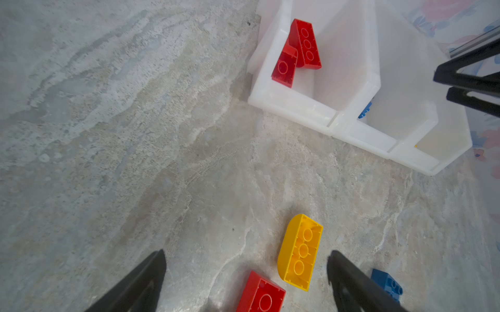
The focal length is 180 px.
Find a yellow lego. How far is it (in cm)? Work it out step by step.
Location: (302, 235)
Edges: (281, 247), (316, 255)
Size in the image = √((316 - 281)² + (255 - 247)²) = 36 px
True size ≈ 3.9 cm
Distance = focal length · true size / size in the image = 180 · 3.9 / 36 = 19.5 cm
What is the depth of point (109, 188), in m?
0.15
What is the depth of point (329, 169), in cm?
25.1
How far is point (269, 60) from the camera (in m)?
0.16
